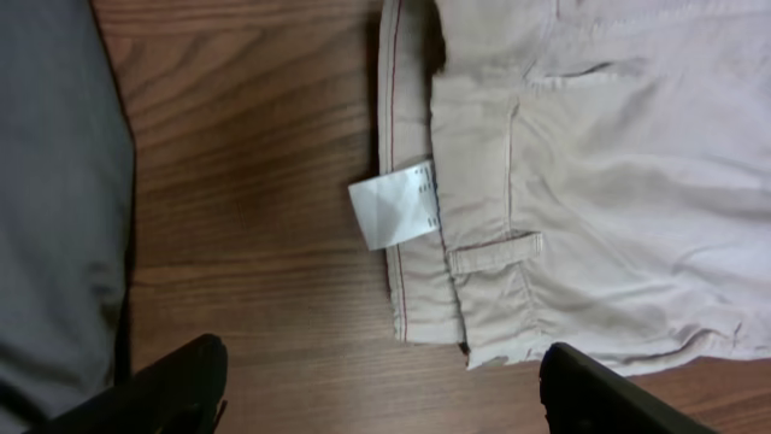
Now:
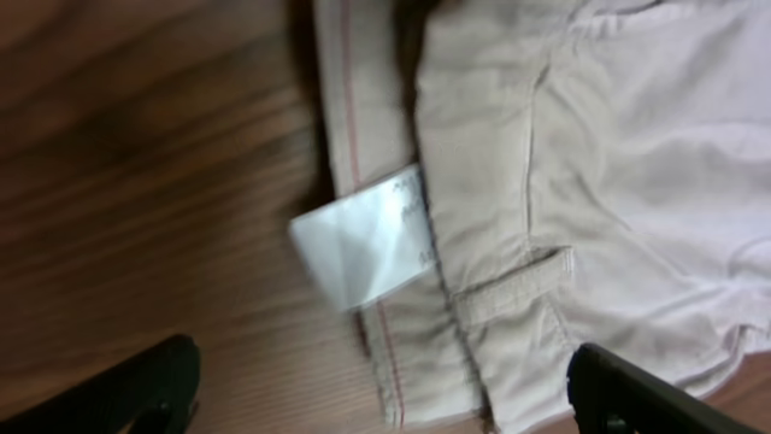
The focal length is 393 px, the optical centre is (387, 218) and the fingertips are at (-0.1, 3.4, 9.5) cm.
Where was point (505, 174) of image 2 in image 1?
[489, 173]
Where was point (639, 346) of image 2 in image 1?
[591, 316]
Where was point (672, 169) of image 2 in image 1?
[622, 184]
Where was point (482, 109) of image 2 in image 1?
[472, 128]
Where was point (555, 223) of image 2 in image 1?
[530, 213]
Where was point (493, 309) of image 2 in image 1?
[475, 264]
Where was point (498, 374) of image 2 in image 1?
[472, 309]
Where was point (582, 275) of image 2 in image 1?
[549, 255]
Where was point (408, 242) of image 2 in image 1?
[421, 210]
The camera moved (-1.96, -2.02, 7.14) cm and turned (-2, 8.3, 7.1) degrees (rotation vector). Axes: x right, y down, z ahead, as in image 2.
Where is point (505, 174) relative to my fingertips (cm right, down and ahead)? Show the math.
In image 1: (489, 173)
Lens distortion: small
Corrected for the turn = (489, 173) rotated by (2, -8.3, -7.1) degrees = (424, 152)
Parallax in x = 424 − 505 = -81 px
Pixels from centre = 424 − 387 = 37 px
Depth = (focal length × move right − pixels from centre × move ahead) / parallax = (393 × (-1.96) − 37 × 7.14) / (-81) = (-770.28 − 264.18) / (-81) = -1034.46 / (-81) = 12.8 cm
Right of the camera = (x − centre x) × depth / focal length = (505 − 387) × 12.8 / 393 = 3.8 cm
Down from the camera = (y − centre y) × depth / focal length = (174 − 218) × 12.8 / 393 = -1.4 cm
From the fingertips = (right, down, depth) − fingertips = (3.8, -1.4, 12.8) − (-0.1, 3.4, 9.5) = (3.9, -4.8, 3.3) cm
Is that point where the fingertips would close? no
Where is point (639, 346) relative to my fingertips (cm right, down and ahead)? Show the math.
In image 1: (591, 316)
Lens distortion: small
Corrected for the turn = (591, 316) rotated by (2, -8.3, -7.1) degrees = (531, 275)
Parallax in x = 531 − 639 = -108 px
Pixels from centre = 531 − 387 = 144 px
Depth = (focal length × move right − pixels from centre × move ahead) / parallax = (393 × (-1.96) − 144 × 7.14) / (-108) = (-770.28 − 1028.16) / (-108) = -1798.44 / (-108) = 16.7 cm
Right of the camera ≈ 10.9 cm
Down from the camera ≈ 5.5 cm
From the fingertips = (right, down, depth) − fingertips = (10.9, 5.5, 16.7) − (-0.1, 3.4, 9.5) = (11.0, 2.1, 7.2) cm
Is that point where the fingertips would close? no
